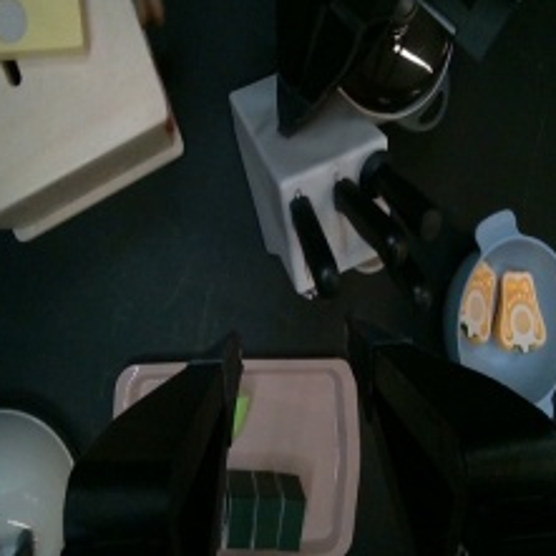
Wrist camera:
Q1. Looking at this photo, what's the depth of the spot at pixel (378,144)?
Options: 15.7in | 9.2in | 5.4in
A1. 9.2in

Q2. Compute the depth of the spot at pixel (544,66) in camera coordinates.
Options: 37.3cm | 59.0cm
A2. 37.3cm

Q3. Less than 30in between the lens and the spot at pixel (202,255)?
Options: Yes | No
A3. Yes

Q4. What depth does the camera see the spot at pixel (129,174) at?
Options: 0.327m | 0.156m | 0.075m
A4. 0.327m

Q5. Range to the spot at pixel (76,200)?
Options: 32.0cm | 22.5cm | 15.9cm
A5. 32.0cm

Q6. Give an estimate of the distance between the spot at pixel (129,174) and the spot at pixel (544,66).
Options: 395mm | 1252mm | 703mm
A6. 395mm

